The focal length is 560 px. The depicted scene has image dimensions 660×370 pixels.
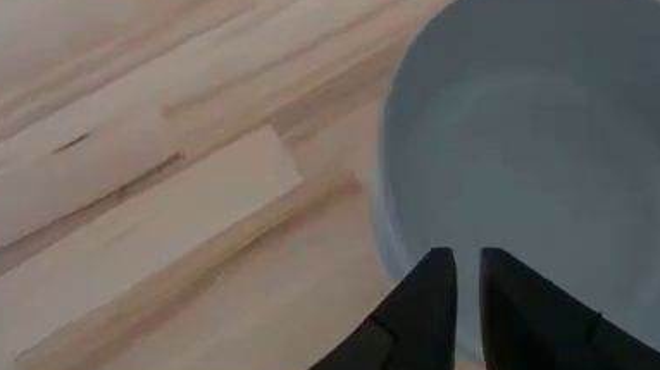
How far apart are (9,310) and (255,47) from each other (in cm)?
19.7

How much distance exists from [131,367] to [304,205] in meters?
0.12

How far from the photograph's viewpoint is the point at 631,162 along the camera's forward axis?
0.24 metres

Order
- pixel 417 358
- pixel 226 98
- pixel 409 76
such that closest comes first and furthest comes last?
pixel 417 358 → pixel 409 76 → pixel 226 98

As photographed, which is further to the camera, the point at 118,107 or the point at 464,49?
the point at 118,107

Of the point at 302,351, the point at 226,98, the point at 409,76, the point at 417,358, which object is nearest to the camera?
the point at 417,358

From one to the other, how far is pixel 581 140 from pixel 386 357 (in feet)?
0.72

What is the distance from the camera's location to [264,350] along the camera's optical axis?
0.31m

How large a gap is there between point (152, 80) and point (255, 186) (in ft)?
0.30

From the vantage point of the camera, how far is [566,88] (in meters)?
0.25

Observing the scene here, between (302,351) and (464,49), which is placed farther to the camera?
(302,351)

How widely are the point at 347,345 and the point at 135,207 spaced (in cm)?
28.7

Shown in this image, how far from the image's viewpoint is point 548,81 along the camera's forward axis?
0.810 ft

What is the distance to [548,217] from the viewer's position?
0.816ft

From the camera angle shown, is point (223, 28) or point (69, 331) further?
point (223, 28)

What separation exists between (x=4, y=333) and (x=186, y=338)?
0.311ft

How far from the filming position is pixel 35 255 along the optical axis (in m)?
0.33

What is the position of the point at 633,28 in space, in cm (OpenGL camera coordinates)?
(12.8, 6.7, -21.8)

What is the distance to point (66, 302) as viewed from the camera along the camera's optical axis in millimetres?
325

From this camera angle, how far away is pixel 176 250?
32.6cm

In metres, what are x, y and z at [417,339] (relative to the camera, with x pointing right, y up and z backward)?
(0.011, -0.019, -0.068)

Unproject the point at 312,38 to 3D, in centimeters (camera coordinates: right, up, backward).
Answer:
(-0.9, 9.0, -34.7)

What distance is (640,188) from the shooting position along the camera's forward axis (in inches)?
9.36
